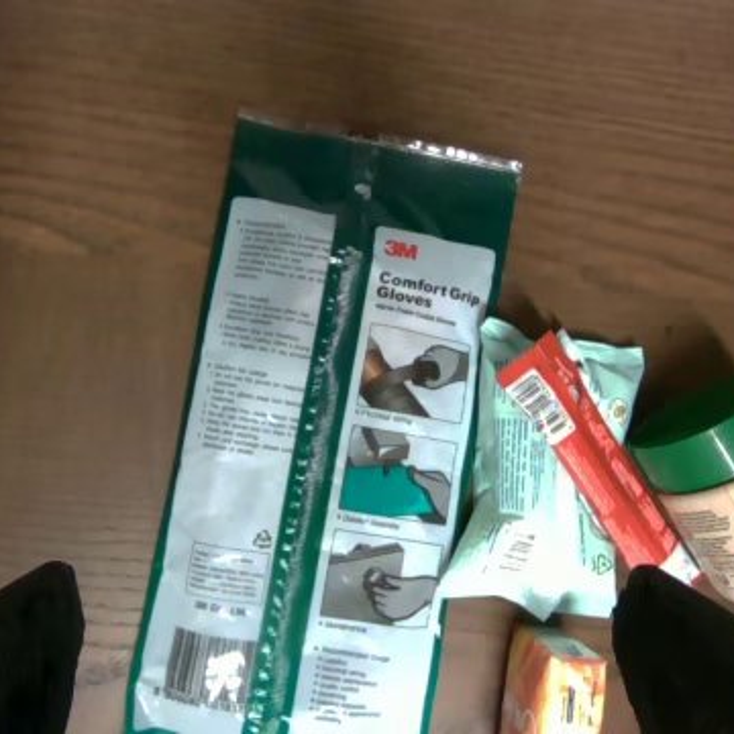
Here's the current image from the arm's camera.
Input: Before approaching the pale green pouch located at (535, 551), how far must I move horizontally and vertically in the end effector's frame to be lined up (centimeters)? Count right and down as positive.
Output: [8.3, 12.5]
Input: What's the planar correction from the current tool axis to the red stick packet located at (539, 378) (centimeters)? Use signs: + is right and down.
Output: [8.4, 5.7]
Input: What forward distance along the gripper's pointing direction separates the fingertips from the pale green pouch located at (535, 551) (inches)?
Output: 6.0
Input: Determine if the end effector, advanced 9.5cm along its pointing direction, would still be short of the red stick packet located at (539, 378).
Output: Yes.
